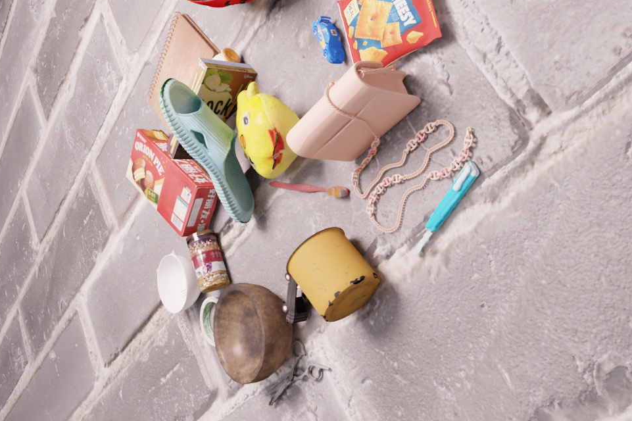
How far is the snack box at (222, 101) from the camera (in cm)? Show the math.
Edges: (227, 61), (190, 159)
Actual span ≈ 18.2 cm
Apparent span = √((227 − 190)² + (159 − 61)²) = 105 px
Focal length ≈ 600 px
Distance = focal length × actual span / apparent span = 600 × 18.2 / 105 = 104.0 cm
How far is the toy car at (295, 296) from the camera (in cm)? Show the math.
Edges: (292, 276), (290, 323)
Actual span ≈ 7.3 cm
Apparent span = √((292 − 290)² + (323 − 276)²) = 47 px
Distance = focal length × actual span / apparent span = 600 × 7.3 / 47 = 93.2 cm
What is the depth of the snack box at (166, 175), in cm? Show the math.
Edges: (134, 139), (210, 222)
Actual span ≈ 22.0 cm
Apparent span = √((210 − 134)² + (222 − 139)²) = 113 px
Distance = focal length × actual span / apparent span = 600 × 22.0 / 113 = 116.8 cm
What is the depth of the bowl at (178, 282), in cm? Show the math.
Edges: (173, 251), (173, 313)
Actual span ≈ 12.4 cm
Apparent span = 313 − 251 = 62 px
Distance = focal length × actual span / apparent span = 600 × 12.4 / 62 = 120.0 cm
